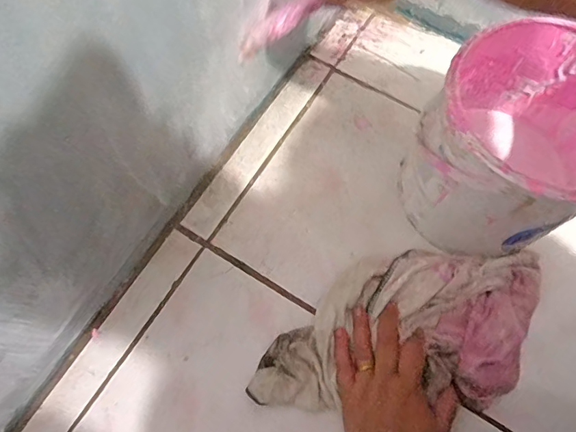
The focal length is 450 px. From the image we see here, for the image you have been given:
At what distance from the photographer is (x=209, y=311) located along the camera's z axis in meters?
0.496

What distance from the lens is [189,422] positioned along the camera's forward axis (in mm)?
454

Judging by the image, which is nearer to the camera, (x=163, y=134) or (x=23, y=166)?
(x=23, y=166)

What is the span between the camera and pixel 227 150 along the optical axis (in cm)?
55.8

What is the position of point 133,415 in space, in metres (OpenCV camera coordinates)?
(-0.154, 0.200, 0.454)

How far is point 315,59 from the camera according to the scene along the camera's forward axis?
611 mm

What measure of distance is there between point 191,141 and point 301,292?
0.200 meters

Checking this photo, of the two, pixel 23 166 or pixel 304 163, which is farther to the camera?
pixel 304 163

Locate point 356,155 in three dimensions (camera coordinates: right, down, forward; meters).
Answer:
(0.085, -0.076, 0.568)

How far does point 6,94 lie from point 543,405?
0.533 metres

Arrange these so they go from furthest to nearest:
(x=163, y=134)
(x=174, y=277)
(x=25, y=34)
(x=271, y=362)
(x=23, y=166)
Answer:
(x=174, y=277) > (x=271, y=362) > (x=163, y=134) > (x=23, y=166) > (x=25, y=34)

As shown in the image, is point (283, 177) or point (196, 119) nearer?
point (196, 119)

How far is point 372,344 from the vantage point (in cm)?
45.0

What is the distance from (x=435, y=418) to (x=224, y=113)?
379 millimetres

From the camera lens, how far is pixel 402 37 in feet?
2.045

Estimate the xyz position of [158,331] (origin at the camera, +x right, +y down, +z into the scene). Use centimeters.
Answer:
(-13.9, 12.5, 48.9)

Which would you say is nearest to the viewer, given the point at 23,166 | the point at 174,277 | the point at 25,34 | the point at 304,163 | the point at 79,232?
the point at 25,34

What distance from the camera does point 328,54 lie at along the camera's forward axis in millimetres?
614

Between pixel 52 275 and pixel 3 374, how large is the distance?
0.330 feet

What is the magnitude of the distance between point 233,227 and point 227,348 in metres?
0.137

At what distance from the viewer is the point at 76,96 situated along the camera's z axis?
29.2 centimetres

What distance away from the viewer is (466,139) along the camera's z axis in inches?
14.49

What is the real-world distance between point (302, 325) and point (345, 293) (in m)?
0.058
